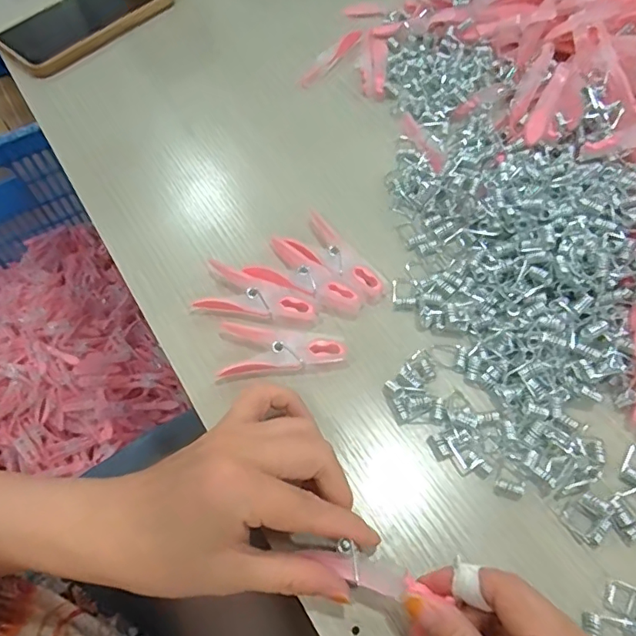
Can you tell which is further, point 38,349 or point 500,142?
point 38,349

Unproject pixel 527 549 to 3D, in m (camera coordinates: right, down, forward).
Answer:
(0.108, 0.120, 0.271)

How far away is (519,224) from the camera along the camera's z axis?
33.8 cm

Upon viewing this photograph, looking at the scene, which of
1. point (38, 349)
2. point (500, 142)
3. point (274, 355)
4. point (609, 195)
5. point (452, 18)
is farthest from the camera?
point (38, 349)

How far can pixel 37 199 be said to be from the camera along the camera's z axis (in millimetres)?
1005

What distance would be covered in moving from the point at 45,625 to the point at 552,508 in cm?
31.9

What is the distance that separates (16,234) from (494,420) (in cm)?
104.5

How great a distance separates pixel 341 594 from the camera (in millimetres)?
239

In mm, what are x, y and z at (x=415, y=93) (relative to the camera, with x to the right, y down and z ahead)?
(80, -185, 430)

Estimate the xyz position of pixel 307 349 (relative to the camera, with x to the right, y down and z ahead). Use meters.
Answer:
(-0.006, 0.019, 0.318)

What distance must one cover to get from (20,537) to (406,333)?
0.769ft

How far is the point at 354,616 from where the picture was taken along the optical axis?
0.257 metres

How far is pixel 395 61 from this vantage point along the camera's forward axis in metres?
0.450

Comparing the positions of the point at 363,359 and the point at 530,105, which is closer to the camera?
the point at 363,359

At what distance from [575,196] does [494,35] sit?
18.8cm

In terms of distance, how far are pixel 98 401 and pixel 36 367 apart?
10.8 centimetres

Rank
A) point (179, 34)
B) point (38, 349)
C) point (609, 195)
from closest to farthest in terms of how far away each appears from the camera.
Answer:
point (609, 195)
point (179, 34)
point (38, 349)

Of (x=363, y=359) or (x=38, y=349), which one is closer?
(x=363, y=359)

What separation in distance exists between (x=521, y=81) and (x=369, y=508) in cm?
34.5

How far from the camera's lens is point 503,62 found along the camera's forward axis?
0.440m

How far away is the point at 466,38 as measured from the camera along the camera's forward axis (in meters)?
0.448

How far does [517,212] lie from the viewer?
34.3 cm

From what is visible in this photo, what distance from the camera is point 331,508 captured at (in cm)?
25.2
